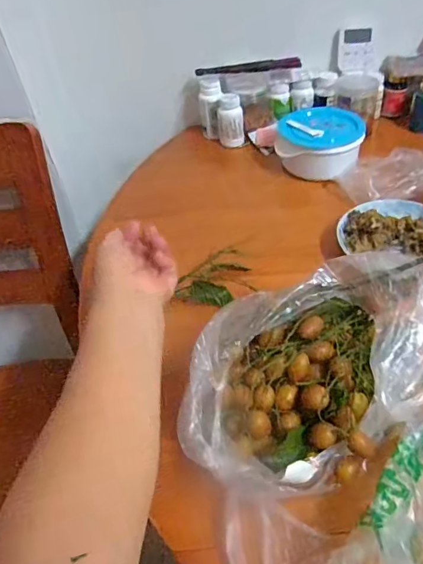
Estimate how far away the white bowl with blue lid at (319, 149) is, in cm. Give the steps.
Edges: (274, 138), (365, 138)
Real size: about 16.7 cm
Size in pixels = 365 - 274 = 91 px
Focal length: about 440 px
Depth = focal length * real size / size in pixels = 440 * 16.7 / 91 = 80.7 cm
